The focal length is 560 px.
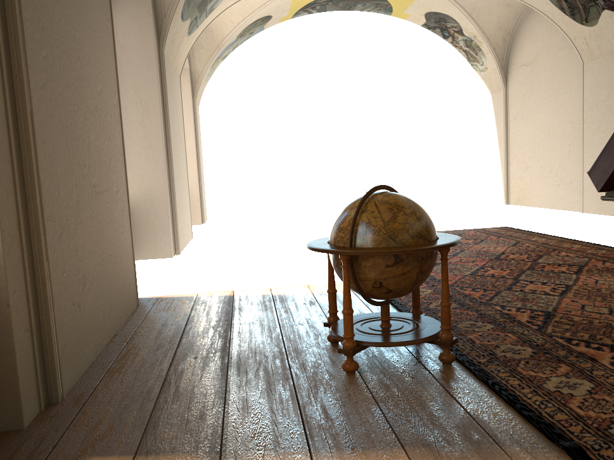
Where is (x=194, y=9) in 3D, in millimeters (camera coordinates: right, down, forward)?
(-2546, -4996, 12828)

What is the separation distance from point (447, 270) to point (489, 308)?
76.3 inches

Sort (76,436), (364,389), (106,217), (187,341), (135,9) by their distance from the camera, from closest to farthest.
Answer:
(76,436)
(364,389)
(187,341)
(106,217)
(135,9)

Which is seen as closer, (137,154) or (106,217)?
(106,217)

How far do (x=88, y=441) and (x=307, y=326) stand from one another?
273cm

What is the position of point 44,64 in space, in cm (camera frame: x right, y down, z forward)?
(-201, -126, 430)

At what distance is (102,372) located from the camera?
4714mm

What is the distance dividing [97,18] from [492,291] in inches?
216

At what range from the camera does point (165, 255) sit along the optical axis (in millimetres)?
11441

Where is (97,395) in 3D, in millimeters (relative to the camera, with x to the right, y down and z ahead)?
(-1580, 1244, 4208)

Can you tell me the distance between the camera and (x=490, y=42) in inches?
773

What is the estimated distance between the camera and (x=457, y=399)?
378 centimetres

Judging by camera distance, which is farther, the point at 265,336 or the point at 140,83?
the point at 140,83

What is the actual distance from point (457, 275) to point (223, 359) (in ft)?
13.6

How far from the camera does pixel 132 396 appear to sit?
4.15 meters

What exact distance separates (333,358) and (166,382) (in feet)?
4.54

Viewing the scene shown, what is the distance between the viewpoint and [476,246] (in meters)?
10.5

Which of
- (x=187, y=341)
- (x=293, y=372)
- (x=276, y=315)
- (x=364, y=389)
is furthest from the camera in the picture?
(x=276, y=315)

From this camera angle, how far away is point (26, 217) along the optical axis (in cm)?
395

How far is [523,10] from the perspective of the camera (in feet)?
61.0

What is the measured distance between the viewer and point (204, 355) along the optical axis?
5008 millimetres

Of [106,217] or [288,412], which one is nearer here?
[288,412]

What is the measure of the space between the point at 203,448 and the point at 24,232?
6.46 ft
